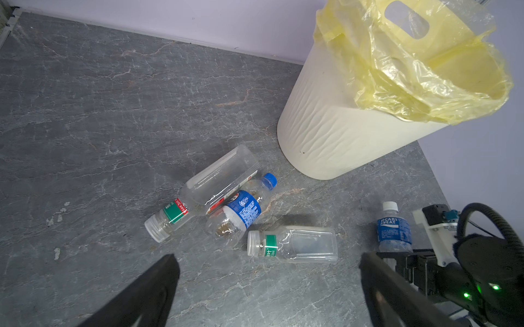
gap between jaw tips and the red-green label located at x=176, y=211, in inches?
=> 9.7 inches
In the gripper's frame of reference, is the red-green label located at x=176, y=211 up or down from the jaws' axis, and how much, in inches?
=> down: 4.4 inches
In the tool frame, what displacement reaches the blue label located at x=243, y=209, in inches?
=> left: 1.3 inches, down: 4.9 inches, forward: 7.4 inches
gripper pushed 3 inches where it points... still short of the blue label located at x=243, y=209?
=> yep
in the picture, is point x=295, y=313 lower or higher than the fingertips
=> lower
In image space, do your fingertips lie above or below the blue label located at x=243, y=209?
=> below
